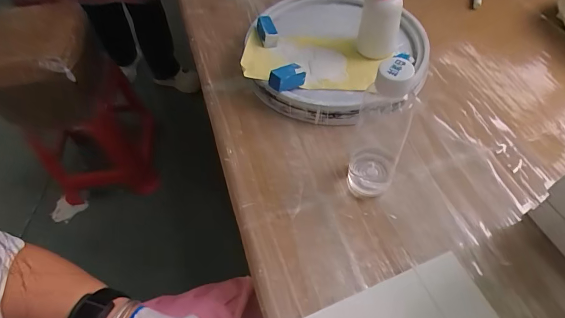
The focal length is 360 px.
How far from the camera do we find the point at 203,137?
5.877 ft

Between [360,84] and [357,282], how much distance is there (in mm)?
284

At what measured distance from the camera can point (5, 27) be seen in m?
0.824

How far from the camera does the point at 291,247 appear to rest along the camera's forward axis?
16.69 inches

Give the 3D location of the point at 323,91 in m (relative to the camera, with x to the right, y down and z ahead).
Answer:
(0.062, -0.101, 0.536)

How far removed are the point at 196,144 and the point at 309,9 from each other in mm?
1257

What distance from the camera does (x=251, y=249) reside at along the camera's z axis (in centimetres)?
42.9

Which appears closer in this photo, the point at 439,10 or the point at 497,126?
the point at 497,126

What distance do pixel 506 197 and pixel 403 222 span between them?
139 millimetres

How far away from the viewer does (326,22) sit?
2.216 feet

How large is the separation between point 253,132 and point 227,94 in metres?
0.090

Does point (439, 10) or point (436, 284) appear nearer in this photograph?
point (436, 284)

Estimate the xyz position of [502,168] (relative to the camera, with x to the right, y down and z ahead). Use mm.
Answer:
(290, 12, 470)

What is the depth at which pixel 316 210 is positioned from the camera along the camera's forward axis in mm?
448

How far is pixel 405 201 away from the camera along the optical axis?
17.66 inches

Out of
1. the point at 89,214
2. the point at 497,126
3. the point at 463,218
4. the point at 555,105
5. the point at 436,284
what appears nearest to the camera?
the point at 436,284

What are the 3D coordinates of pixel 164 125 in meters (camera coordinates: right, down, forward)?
(-0.597, -0.168, 1.798)

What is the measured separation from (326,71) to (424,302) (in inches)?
13.85

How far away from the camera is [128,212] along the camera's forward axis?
1.369 meters

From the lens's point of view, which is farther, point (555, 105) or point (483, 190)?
point (555, 105)

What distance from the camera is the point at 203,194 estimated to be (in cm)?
149.7

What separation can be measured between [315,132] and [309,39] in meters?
0.214

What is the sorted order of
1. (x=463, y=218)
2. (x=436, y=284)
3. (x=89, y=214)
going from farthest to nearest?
1. (x=89, y=214)
2. (x=463, y=218)
3. (x=436, y=284)
